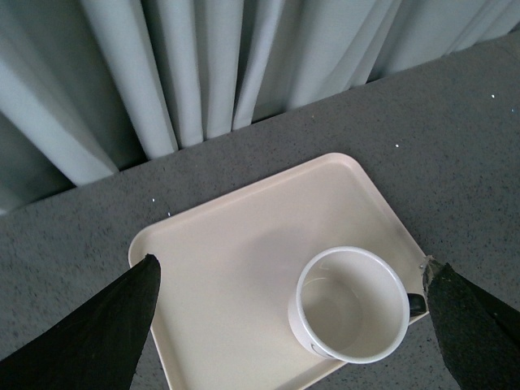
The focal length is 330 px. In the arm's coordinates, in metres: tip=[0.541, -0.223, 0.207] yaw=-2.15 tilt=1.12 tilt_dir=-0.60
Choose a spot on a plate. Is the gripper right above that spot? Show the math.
Plate: pixel (244, 244)
Spot straight below the gripper: (249, 369)
Offset right in the image ≈ -0.010 m
Offset up in the image ≈ 0.129 m
Image right, in the arm's axes = (cos(yaw), sin(yaw)) = (cos(-2.15), sin(-2.15)) = (-0.547, -0.837)
Image up, in the arm's axes = (-sin(yaw), cos(yaw)) = (0.837, -0.547)
Move = offset right * image right + offset up * image up = -0.010 * (-0.547, -0.837) + 0.129 * (0.837, -0.547) = (0.113, -0.062) m
Target = tip + move = (0.541, -0.223) + (0.113, -0.062) = (0.654, -0.285) m
Length of the move = sqrt(0.113^2 + (-0.062)^2) = 0.129 m
Lined up (within 0.02 m)? 0.129 >= 0.02, so no
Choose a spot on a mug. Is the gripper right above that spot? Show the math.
Mug: pixel (349, 305)
Spot straight below the gripper: (249, 369)
Offset right in the image ≈ 0.106 m
Offset up in the image ≈ 0.063 m
Image right, in the arm's axes = (cos(yaw), sin(yaw)) = (cos(-2.15), sin(-2.15)) = (-0.547, -0.837)
Image up, in the arm's axes = (-sin(yaw), cos(yaw)) = (0.837, -0.547)
Move = offset right * image right + offset up * image up = 0.106 * (-0.547, -0.837) + 0.063 * (0.837, -0.547) = (-0.005, -0.123) m
Target = tip + move = (0.541, -0.223) + (-0.005, -0.123) = (0.536, -0.346) m
Length of the move = sqrt((-0.005)^2 + (-0.123)^2) = 0.123 m
Lined up (within 0.02 m)? 0.123 >= 0.02, so no
